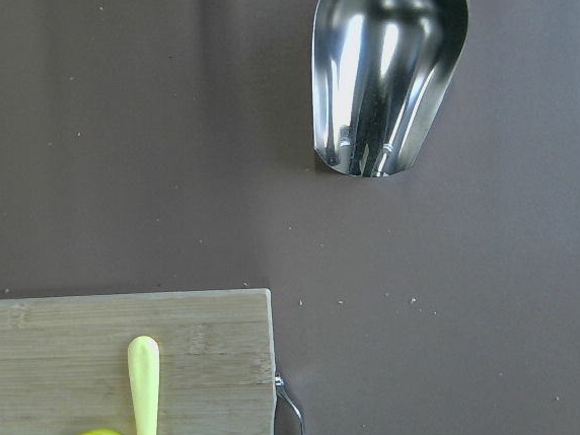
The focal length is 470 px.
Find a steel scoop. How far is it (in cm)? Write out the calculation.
Position in the image: (390, 65)
Edges: (311, 65), (455, 65)
Size in the image = 455 - 311 = 144 px
Actual size ~ 9.2 cm
Depth = focal length * actual size / size in the image = 470 * 9.2 / 144 = 30.0 cm
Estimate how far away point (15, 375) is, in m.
0.35
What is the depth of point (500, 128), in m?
0.33
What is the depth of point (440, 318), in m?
0.34
